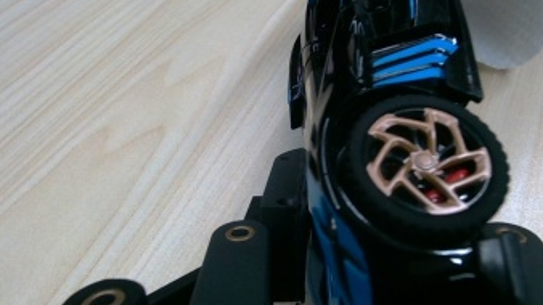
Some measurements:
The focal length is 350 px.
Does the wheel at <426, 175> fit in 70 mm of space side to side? Yes
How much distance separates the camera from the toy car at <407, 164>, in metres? 0.066 m
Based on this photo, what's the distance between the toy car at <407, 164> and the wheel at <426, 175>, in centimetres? 0.4 cm
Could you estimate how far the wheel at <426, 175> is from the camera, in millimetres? 65 mm
